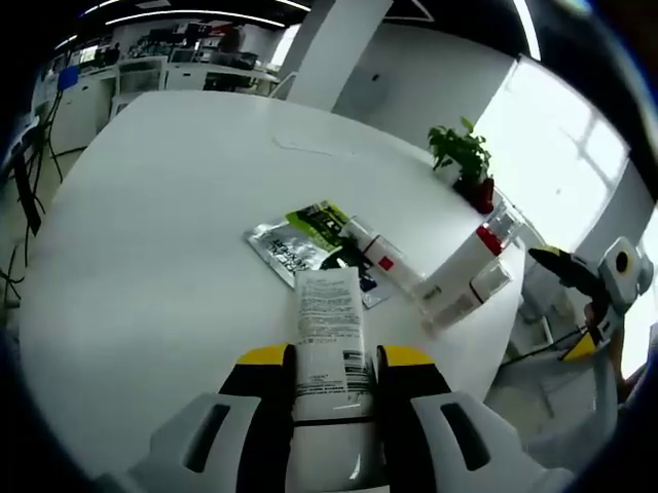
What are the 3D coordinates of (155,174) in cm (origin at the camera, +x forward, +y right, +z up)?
(21.8, -25.1, 10.2)

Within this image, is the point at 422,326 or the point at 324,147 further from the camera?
the point at 324,147

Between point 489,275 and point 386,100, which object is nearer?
point 489,275

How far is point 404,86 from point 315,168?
117.36 inches

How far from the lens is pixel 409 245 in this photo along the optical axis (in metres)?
0.355

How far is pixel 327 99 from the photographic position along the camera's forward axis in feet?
8.277

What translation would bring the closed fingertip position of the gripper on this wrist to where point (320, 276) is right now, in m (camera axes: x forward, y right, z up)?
(0.006, -0.005, 0.032)

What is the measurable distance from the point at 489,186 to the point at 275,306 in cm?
118.5

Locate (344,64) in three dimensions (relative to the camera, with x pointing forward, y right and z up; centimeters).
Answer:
(213.7, 15.2, 241.6)

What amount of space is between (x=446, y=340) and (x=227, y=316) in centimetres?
25.6

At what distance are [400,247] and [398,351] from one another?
268mm

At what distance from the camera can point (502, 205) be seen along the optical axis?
17.2 centimetres

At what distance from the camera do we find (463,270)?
0.206 meters

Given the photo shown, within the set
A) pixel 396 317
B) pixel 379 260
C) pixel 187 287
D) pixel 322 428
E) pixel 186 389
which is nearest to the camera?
pixel 322 428

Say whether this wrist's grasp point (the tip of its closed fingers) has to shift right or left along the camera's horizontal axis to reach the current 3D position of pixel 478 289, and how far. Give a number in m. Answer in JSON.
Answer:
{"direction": "right", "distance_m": 0.148}

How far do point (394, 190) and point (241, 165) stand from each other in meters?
0.360

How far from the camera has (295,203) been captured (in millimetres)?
300

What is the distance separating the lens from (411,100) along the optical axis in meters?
2.304

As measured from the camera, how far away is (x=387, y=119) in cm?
266.0

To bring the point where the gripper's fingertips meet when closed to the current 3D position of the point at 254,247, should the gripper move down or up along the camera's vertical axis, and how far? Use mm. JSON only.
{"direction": "up", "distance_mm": 50}

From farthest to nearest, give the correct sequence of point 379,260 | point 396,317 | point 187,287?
point 379,260
point 396,317
point 187,287

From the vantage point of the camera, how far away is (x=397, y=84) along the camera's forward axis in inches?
93.30

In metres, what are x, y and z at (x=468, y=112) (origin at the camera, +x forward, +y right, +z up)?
(1.837, 1.587, 1.577)

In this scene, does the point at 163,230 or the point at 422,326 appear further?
the point at 422,326

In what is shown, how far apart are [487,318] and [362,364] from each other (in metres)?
0.358

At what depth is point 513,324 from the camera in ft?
1.145

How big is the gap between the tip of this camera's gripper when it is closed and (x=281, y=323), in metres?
0.067
